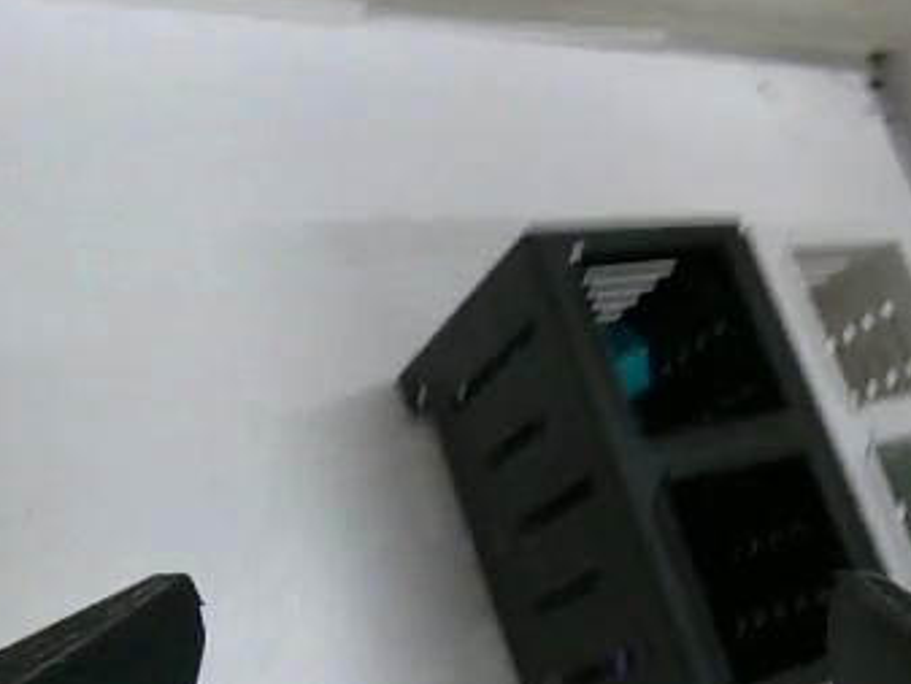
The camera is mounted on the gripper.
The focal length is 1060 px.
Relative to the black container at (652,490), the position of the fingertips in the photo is lower.
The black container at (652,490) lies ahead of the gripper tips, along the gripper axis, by 15 centimeters.
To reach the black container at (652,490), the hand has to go right.
